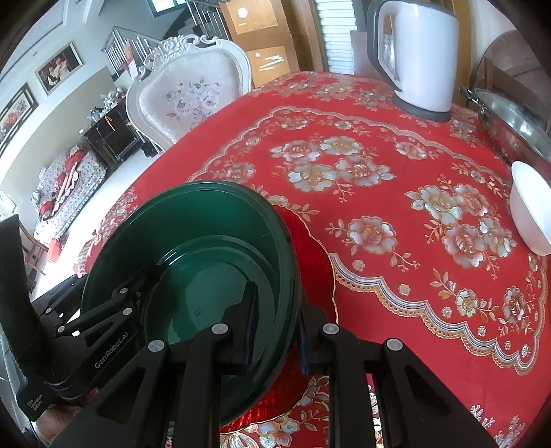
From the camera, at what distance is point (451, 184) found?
0.20 m

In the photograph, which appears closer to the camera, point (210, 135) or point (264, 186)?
point (264, 186)

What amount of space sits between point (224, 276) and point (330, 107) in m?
0.37

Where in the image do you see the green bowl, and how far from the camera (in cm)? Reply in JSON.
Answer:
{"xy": [206, 234], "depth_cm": 18.4}

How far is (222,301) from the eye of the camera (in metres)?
0.16

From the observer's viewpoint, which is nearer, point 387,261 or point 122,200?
point 387,261

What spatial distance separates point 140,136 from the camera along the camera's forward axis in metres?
2.01

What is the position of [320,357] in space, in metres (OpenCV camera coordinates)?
(0.017, 0.045, 0.067)

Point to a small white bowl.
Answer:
(530, 207)

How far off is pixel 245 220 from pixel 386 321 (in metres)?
0.14

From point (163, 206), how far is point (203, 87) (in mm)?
699

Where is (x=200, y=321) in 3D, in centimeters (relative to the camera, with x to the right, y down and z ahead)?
(-5.9, 7.0, 15.4)

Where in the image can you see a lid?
(512, 123)

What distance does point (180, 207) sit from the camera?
0.546 feet

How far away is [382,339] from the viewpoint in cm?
14.1

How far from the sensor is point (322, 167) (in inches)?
10.16

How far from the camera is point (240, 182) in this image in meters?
0.28

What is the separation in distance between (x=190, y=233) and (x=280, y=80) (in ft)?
1.89

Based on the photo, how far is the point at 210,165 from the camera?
0.32 meters

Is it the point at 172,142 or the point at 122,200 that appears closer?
the point at 122,200
